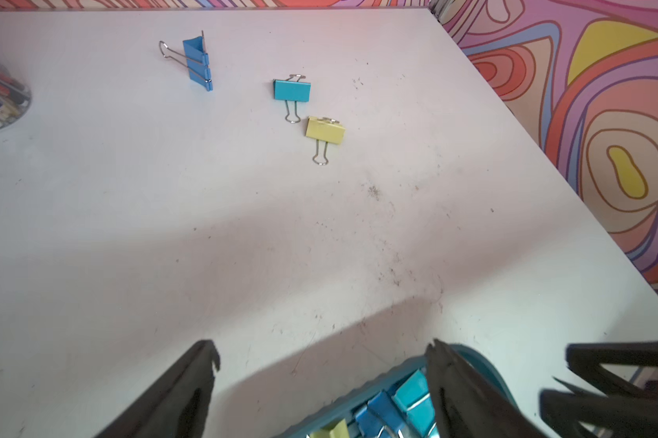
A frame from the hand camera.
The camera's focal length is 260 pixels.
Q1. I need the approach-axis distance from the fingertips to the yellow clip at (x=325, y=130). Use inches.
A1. 11.8 in.

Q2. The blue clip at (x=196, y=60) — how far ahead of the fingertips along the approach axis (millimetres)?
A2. Looks like 306 mm.

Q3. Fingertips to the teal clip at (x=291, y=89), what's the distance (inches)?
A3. Distance is 13.7 in.

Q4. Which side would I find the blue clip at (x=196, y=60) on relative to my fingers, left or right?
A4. Left for the blue clip at (x=196, y=60).

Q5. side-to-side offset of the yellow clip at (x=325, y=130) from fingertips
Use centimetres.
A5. My estimate is 1.0 cm right.

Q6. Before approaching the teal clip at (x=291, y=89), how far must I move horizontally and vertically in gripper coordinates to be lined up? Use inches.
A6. It's 1.5 in left and 2.3 in up in the gripper's frame.

